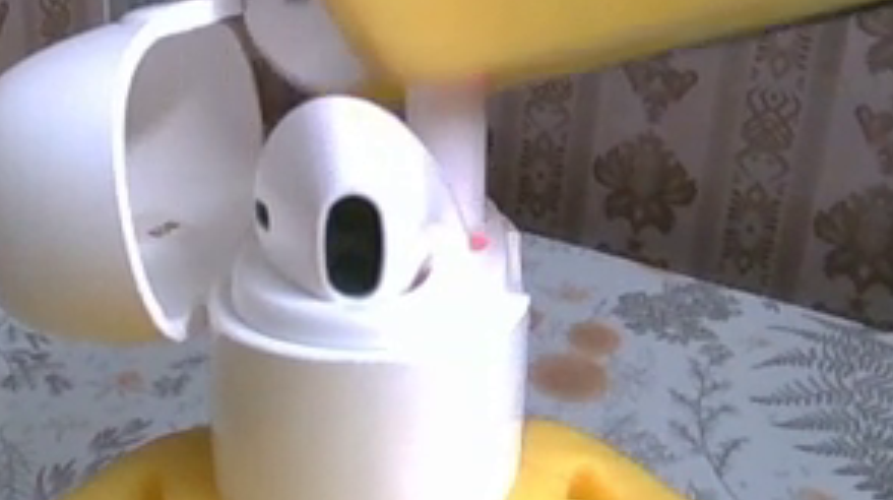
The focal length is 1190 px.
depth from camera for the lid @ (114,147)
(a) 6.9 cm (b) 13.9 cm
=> a
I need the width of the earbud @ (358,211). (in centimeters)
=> 1.2 cm
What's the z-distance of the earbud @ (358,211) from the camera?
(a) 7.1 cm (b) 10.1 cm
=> a
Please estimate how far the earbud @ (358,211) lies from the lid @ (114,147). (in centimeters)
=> 1.5 cm
